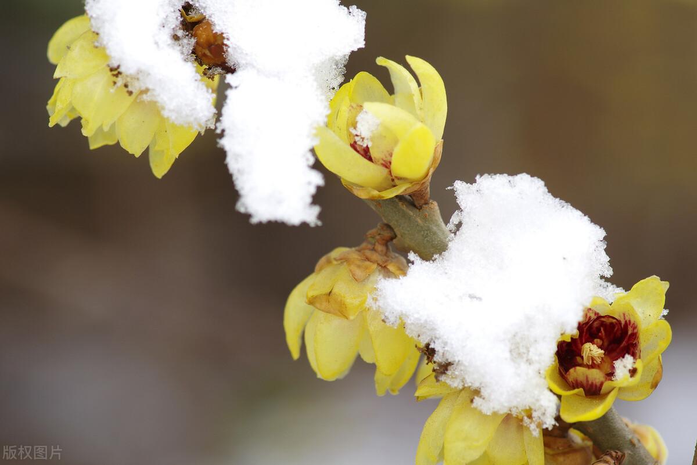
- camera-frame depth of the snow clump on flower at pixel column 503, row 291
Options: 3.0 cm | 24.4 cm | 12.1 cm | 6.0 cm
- 12.1 cm
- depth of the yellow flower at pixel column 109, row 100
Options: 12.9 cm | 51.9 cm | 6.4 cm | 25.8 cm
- 12.9 cm
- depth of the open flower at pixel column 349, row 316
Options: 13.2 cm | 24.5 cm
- 13.2 cm
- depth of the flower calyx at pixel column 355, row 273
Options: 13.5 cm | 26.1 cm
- 13.5 cm
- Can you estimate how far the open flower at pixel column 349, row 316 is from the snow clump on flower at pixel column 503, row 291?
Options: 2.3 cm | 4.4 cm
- 2.3 cm
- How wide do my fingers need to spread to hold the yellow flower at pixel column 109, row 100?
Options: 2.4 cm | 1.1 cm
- 2.4 cm
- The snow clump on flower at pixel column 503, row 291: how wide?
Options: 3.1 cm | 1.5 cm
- 3.1 cm
